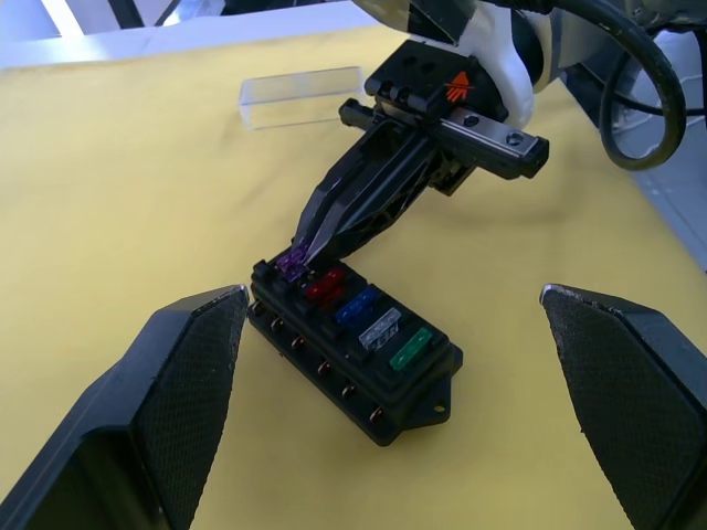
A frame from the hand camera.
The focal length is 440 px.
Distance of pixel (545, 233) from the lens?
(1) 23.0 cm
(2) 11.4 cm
(1)
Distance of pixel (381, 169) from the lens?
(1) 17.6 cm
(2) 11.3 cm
(1)
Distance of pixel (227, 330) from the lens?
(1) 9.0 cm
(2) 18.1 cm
(1)
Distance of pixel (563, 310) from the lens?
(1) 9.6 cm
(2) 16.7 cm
(1)
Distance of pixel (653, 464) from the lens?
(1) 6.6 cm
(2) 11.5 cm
(1)
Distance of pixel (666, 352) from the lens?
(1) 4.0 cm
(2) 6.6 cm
(2)
